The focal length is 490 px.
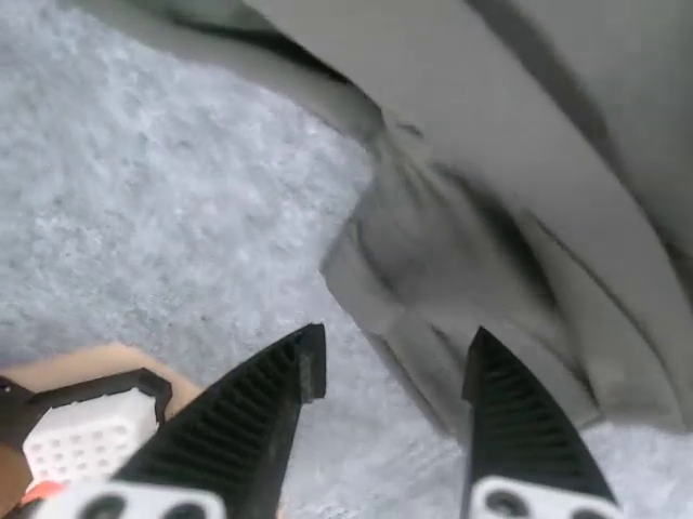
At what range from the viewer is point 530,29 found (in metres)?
0.117

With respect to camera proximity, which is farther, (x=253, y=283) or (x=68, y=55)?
(x=253, y=283)

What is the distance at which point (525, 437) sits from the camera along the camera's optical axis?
89 millimetres

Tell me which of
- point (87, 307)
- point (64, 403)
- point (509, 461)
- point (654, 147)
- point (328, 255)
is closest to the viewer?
point (509, 461)

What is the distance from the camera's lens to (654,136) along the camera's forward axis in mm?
127

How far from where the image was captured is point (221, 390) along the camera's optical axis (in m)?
0.101

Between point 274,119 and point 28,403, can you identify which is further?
point 28,403

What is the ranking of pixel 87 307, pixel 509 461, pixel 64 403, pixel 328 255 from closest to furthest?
pixel 509 461 → pixel 328 255 → pixel 87 307 → pixel 64 403

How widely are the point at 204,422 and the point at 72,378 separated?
14.0 centimetres

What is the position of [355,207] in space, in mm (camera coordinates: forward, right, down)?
(144, -1, -16)

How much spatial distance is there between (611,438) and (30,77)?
0.733 ft

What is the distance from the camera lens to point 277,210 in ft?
0.483

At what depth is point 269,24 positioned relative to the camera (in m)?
0.120

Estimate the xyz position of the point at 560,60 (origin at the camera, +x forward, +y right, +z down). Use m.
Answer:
(0.120, 0.049, -0.049)

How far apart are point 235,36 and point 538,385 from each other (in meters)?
0.109

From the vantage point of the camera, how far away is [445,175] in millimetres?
127

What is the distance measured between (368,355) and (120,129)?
0.348 ft

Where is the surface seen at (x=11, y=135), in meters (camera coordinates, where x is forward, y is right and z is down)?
(0.144, -0.102, -0.037)

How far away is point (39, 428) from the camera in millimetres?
194

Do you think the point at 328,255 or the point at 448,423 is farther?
the point at 448,423

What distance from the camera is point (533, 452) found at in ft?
0.278

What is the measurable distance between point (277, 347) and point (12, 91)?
0.105m

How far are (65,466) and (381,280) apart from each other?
0.510 feet
